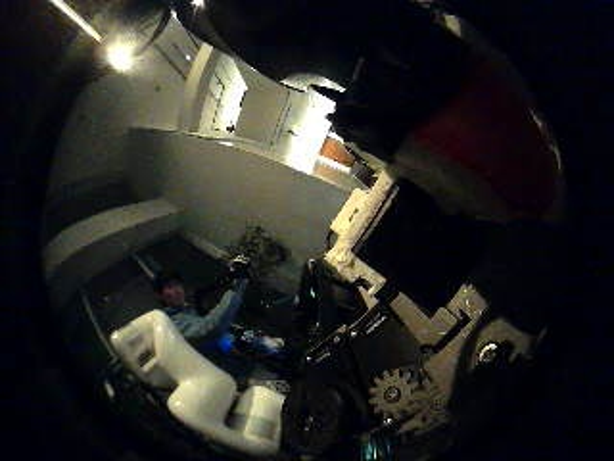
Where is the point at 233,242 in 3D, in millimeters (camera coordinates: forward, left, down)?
(2289, 1224, 276)

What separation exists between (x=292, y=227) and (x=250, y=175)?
0.898m

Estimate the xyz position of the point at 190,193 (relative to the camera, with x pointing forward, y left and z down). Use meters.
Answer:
(2.123, 2.040, -0.596)

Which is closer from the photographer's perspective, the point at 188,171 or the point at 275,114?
the point at 188,171

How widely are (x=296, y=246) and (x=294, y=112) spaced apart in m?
3.825

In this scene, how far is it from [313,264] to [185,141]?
282.6cm

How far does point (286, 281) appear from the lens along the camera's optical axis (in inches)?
91.75

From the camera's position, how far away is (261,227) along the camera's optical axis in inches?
80.65

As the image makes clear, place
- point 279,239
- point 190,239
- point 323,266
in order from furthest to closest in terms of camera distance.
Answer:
point 190,239 > point 279,239 > point 323,266

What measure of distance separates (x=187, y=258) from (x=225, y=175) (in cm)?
183.2

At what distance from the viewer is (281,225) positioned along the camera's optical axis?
6.479ft

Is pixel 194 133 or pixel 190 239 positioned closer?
pixel 194 133

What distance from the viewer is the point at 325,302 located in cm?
64.9

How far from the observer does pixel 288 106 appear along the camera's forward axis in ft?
10.234

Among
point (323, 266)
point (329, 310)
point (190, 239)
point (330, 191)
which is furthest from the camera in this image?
point (190, 239)

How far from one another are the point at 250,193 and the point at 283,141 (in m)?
2.801

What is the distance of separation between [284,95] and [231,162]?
264.1 cm

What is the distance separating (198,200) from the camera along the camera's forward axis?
2.143 meters

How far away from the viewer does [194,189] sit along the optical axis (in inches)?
81.71

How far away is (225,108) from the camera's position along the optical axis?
337.8 cm

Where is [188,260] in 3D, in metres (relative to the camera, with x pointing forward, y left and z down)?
(2.298, 2.262, 0.653)

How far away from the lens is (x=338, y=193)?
166.9cm
